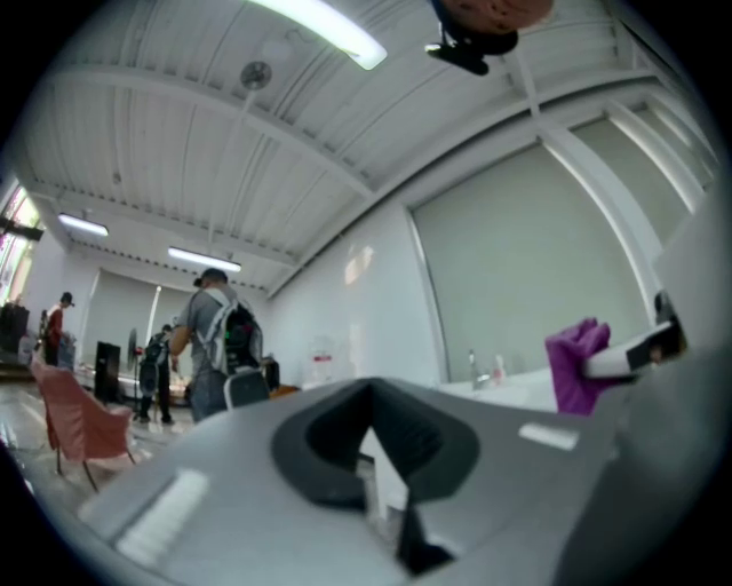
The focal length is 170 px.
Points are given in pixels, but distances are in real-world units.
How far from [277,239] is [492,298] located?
2.916 meters

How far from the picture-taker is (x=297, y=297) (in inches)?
120.09

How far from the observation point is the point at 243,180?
4.871ft

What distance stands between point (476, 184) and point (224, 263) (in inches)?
137.15

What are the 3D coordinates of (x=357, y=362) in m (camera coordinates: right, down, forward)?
(-0.106, 0.705, 1.687)

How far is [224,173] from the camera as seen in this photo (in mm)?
1333

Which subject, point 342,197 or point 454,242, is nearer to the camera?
point 454,242

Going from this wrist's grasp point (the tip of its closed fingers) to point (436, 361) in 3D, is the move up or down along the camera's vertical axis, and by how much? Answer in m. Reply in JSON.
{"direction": "down", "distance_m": 0.439}

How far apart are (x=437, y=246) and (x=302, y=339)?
233.5cm

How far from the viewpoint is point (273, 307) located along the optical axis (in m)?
4.045

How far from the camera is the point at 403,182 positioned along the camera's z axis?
1728 millimetres

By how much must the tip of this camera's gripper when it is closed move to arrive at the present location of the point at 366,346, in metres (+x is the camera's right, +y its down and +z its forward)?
(-0.020, 0.467, 1.540)

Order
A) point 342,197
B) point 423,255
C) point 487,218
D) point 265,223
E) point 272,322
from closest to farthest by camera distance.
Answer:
point 487,218 < point 423,255 < point 342,197 < point 265,223 < point 272,322

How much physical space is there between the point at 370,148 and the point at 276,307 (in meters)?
3.797

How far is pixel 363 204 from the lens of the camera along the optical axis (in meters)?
1.870

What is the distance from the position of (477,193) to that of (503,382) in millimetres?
1559

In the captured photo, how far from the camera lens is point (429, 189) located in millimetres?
1603

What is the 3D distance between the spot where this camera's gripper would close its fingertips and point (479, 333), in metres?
1.347

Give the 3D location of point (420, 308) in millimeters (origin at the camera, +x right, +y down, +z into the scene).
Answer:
(421, 121, 1343)

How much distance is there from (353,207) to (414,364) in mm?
1833

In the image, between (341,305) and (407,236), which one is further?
(341,305)

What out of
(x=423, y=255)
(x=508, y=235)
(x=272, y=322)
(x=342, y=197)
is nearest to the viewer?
(x=508, y=235)

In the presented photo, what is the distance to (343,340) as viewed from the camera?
1904 mm

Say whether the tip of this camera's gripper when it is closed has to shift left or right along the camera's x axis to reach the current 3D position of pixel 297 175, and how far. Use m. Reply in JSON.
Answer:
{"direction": "left", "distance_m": 0.776}

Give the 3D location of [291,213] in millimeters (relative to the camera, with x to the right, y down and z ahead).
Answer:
(-1034, -1081, 2090)

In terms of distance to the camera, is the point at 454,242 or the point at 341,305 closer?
the point at 454,242

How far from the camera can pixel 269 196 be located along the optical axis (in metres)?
1.775
